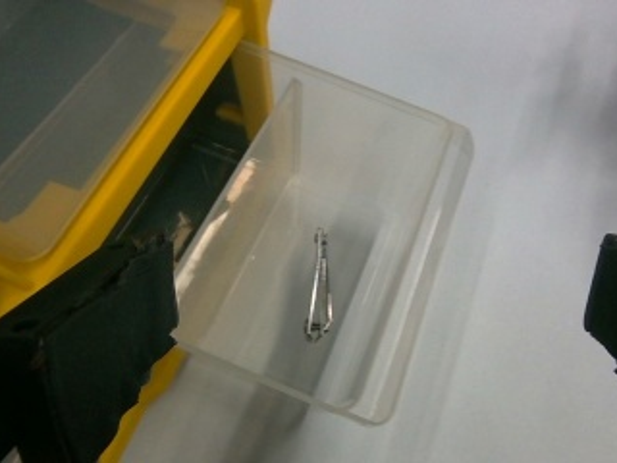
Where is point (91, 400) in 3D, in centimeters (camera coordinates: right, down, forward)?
(-3.3, 2.5, 6.5)

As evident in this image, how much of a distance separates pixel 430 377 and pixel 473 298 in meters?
0.053

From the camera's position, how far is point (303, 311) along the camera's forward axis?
0.234 m

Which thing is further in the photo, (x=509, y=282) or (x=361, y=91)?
(x=509, y=282)

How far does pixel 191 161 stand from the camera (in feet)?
0.812

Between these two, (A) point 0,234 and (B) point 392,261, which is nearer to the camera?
(A) point 0,234

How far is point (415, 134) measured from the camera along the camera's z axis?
0.563ft

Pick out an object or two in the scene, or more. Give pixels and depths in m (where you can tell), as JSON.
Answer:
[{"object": "drawer", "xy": [338, 240], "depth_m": 0.253}, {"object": "small metal clip", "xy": [319, 284]}]

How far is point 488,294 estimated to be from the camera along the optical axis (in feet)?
0.780

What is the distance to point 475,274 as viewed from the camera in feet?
0.796

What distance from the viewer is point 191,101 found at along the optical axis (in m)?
0.154

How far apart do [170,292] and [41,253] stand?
0.052 m

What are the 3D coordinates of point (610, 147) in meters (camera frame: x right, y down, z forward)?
(0.217, -0.060, 0.283)

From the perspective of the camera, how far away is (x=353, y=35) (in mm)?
326

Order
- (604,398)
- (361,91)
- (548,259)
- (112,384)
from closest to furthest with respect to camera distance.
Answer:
(112,384)
(361,91)
(604,398)
(548,259)

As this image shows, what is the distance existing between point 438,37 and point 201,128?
208 mm

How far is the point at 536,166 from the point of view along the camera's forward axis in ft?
0.904

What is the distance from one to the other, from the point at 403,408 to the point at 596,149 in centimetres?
22.7
